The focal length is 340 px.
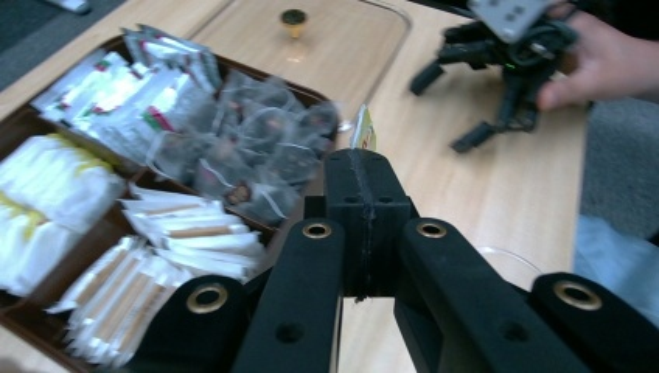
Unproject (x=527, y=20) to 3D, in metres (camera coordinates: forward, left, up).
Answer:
(0.257, -0.152, 0.127)

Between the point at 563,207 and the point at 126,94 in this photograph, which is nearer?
the point at 126,94

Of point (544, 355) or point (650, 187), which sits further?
point (650, 187)

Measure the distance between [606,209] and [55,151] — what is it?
1312mm

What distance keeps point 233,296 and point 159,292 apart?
0.622ft

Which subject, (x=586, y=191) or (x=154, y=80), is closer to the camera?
(x=154, y=80)

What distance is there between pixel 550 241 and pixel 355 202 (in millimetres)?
287

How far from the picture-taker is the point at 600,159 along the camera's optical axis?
1.111 m

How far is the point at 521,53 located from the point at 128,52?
0.372 metres

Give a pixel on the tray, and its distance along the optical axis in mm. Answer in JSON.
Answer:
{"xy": [24, 123], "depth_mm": 286}

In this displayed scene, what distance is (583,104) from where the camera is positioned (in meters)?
0.384

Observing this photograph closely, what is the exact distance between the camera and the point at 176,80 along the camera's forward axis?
0.298 metres

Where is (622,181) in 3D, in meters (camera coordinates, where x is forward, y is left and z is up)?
(1.070, -0.936, 0.018)

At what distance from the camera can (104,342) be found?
205 millimetres

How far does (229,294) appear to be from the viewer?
0.205 feet

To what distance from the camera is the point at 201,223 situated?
0.243 metres

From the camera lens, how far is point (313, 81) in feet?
1.286

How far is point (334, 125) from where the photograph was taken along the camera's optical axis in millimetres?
282
